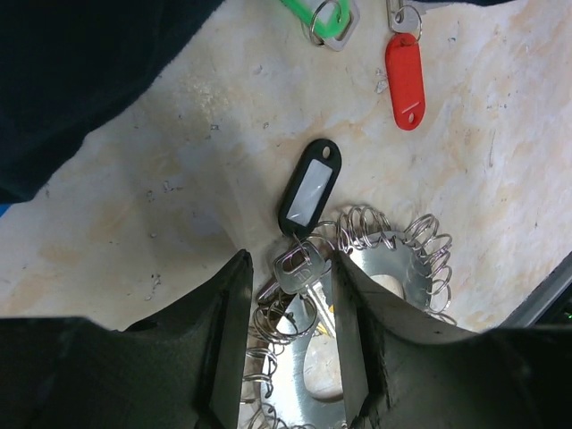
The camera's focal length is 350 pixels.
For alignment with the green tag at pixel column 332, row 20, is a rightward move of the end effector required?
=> Yes.
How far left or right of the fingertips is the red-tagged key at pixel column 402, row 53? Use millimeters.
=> For the red-tagged key at pixel column 402, row 53: 53 mm right.
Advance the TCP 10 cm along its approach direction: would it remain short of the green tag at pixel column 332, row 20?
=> No.
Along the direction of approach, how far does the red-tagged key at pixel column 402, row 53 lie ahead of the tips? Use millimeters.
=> 87 mm or so.
